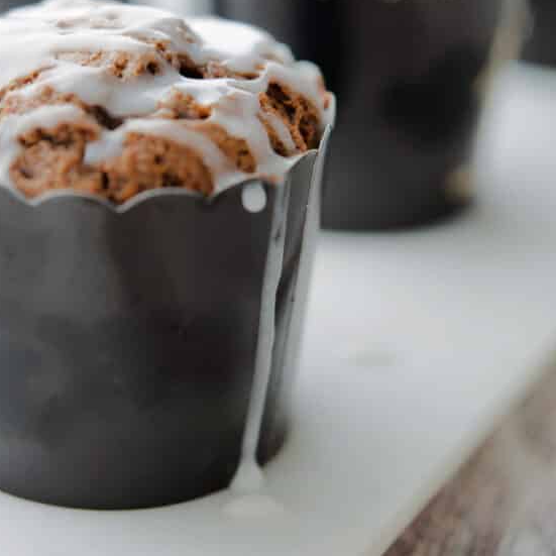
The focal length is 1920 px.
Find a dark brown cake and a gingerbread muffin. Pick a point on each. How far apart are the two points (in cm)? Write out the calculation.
Dark brown cake: at (136, 128), depth: about 28.6 cm
Gingerbread muffin: at (109, 245), depth: about 28.3 cm
Offset across the image: about 1.8 cm
Depth offset = 28.6 - 28.3 = 0.3 cm
Distance = sqrt(offset across the image^2 + depth offset^2) = sqrt(1.8^2 + 0.3^2) = 1.8 cm
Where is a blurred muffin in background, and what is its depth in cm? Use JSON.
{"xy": [383, 32], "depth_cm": 38.4}
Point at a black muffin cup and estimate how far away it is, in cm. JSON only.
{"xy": [111, 335], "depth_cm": 28.9}
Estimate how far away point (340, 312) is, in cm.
36.8
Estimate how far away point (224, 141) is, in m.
0.288
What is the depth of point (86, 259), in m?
0.284
